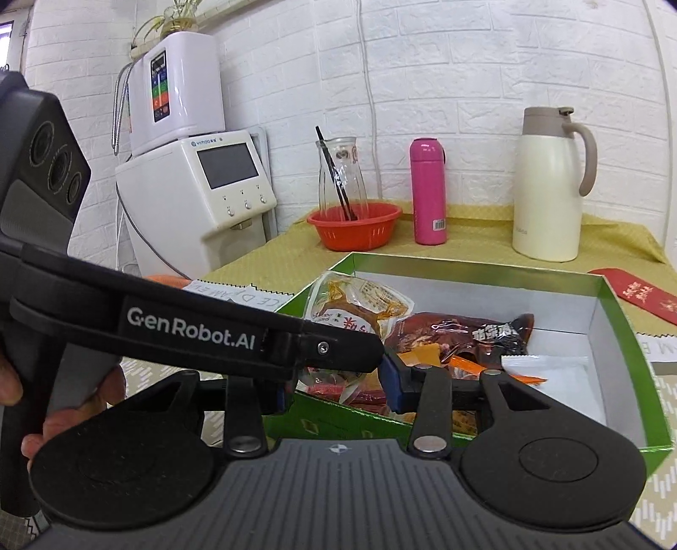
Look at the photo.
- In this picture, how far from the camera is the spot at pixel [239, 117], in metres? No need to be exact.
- 0.77 metres
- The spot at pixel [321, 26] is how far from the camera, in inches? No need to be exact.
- 22 inches
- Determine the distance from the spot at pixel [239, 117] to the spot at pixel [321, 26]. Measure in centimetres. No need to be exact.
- 34 centimetres
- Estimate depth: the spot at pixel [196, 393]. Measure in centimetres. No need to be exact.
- 8 centimetres
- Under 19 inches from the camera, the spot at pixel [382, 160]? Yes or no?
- no
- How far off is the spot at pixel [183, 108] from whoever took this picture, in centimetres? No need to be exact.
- 59 centimetres
